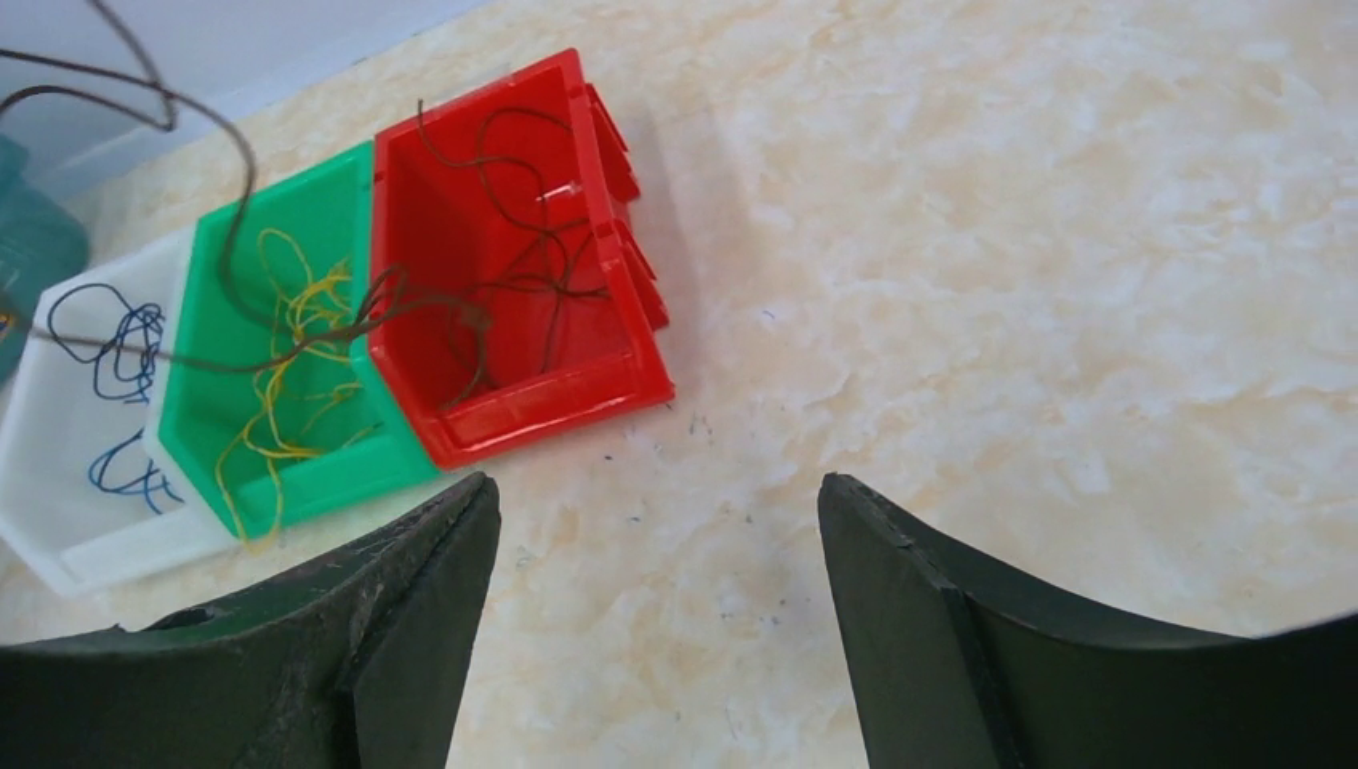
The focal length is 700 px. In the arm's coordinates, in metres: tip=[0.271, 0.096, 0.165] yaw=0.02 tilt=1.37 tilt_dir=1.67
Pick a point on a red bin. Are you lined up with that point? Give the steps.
Red bin: at (625, 385)
Where the gripper would land, going straight down: (800, 608)
Gap right in the picture ≈ -0.062 m
Gap up in the picture ≈ 0.091 m
Picture right, in the arm's axes = (cos(yaw), sin(yaw)) = (cos(0.02), sin(0.02)) = (1.000, 0.020)
Picture up, in the arm's axes = (-sin(yaw), cos(yaw)) = (-0.020, 1.000)
Move = gap right × picture right + gap up × picture up = -0.062 × (1.000, 0.020) + 0.091 × (-0.020, 1.000) = (-0.064, 0.090) m
Goal = tip + move = (0.271, 0.096) + (-0.064, 0.090) = (0.207, 0.186) m
Length of the move = √((-0.064)² + 0.090²) = 0.110 m
Lined up (within 0.02 m)? 0.110 ≥ 0.02, so no
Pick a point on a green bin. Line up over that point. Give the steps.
Green bin: at (345, 481)
Where the gripper would land, going straight down: (800, 608)
Gap right in the picture ≈ -0.208 m
Gap up in the picture ≈ 0.064 m
Picture right, in the arm's axes = (cos(yaw), sin(yaw)) = (cos(0.02), sin(0.02)) = (1.000, 0.020)
Picture up, in the arm's axes = (-sin(yaw), cos(yaw)) = (-0.020, 1.000)
Move = gap right × picture right + gap up × picture up = -0.208 × (1.000, 0.020) + 0.064 × (-0.020, 1.000) = (-0.209, 0.060) m
Goal = tip + move = (0.271, 0.096) + (-0.209, 0.060) = (0.062, 0.156) m
Length of the move = √((-0.209)² + 0.060²) = 0.217 m
Already lined up (within 0.02 m)? 0.217 ≥ 0.02, so no
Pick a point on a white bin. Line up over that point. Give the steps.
White bin: at (96, 553)
Where the gripper would land, going straight down: (800, 608)
Gap right in the picture ≈ -0.363 m
Gap up in the picture ≈ 0.040 m
Picture right, in the arm's axes = (cos(yaw), sin(yaw)) = (cos(0.02), sin(0.02)) = (1.000, 0.020)
Picture up, in the arm's axes = (-sin(yaw), cos(yaw)) = (-0.020, 1.000)
Move = gap right × picture right + gap up × picture up = -0.363 × (1.000, 0.020) + 0.040 × (-0.020, 1.000) = (-0.364, 0.033) m
Goal = tip + move = (0.271, 0.096) + (-0.364, 0.033) = (-0.093, 0.129) m
Length of the move = √((-0.364)² + 0.033²) = 0.365 m
Already lined up (within 0.02 m)? 0.365 ≥ 0.02, so no
